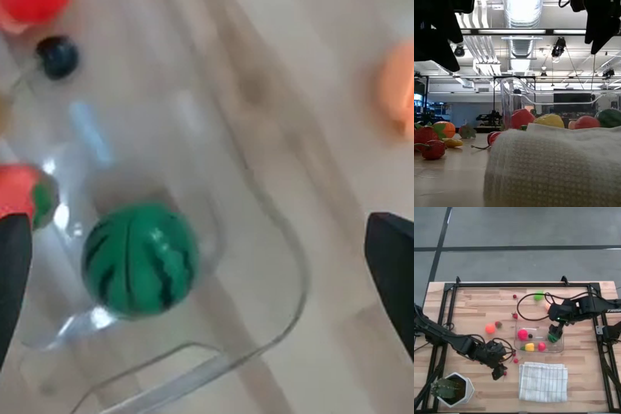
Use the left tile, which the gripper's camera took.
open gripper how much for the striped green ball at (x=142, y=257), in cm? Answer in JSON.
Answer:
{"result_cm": 6.0}
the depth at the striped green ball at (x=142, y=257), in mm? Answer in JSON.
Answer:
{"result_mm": 246}
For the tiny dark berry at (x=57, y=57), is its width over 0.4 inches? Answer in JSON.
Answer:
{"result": true}
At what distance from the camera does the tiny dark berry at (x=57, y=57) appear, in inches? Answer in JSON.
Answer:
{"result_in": 11.2}
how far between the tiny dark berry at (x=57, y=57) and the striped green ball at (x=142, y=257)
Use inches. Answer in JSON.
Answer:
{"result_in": 4.8}
